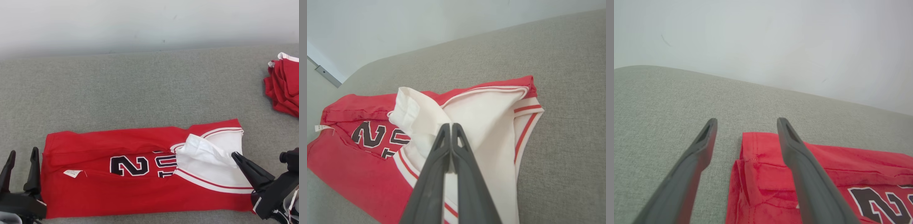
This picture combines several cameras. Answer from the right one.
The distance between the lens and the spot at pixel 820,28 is 474 millimetres.
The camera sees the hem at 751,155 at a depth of 161 millimetres.
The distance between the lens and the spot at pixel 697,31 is 425 millimetres.
